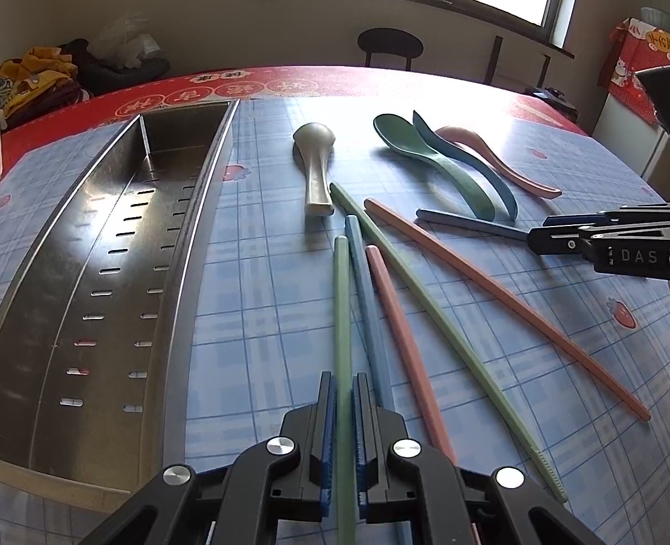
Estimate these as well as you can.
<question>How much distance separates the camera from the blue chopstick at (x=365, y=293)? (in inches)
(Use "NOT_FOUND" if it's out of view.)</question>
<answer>about 6.3in</answer>
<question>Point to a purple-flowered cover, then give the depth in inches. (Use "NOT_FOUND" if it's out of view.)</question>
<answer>NOT_FOUND</answer>
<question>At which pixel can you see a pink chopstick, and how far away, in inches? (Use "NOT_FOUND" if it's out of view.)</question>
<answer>(x=399, y=326), 5.8in</answer>
